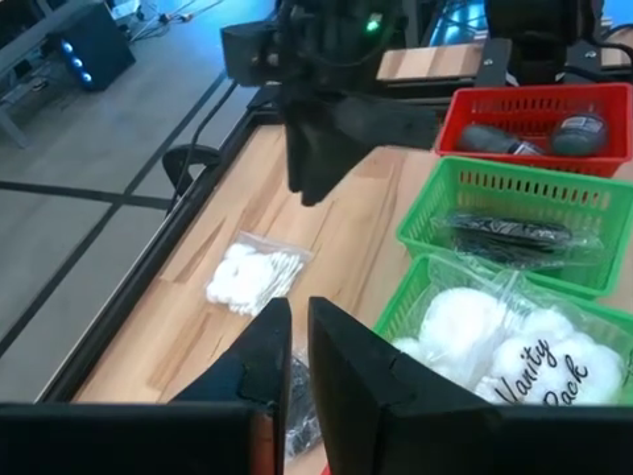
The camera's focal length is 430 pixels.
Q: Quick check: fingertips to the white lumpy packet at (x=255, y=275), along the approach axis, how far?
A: 29.2 cm
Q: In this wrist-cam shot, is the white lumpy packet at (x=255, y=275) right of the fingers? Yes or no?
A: no
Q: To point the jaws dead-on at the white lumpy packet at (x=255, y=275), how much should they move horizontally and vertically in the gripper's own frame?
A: left: 2.0 cm, down: 12.1 cm
